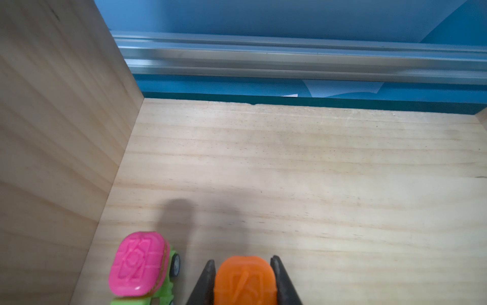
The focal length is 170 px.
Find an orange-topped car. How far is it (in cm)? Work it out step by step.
Pixel: (246, 277)
Edge pixels: (214, 280), (275, 280)
Apparent span = 275 - 214 = 61 px
Real span ≈ 2.6 cm
Distance from the camera = focal length × real span / apparent span = 170 × 2.6 / 61 = 7.2 cm
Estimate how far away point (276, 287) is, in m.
0.074
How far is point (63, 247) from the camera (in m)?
0.103
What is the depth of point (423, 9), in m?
0.203
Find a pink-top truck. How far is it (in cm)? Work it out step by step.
Pixel: (146, 265)
Edge pixels: (111, 268), (179, 268)
Apparent span = 179 - 111 = 68 px
Real span ≈ 3.9 cm
Distance from the camera = focal length × real span / apparent span = 170 × 3.9 / 68 = 9.8 cm
